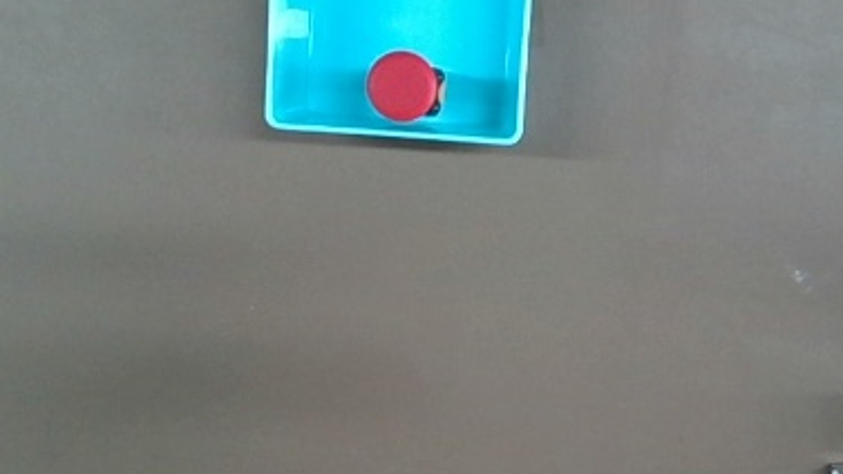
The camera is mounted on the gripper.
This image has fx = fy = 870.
What does the red cap measure across (cm)? Answer in JSON.

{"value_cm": 3.8}

Along the viewing direction, how far away is the red cap (cm)? Answer in JSON.

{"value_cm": 47.6}

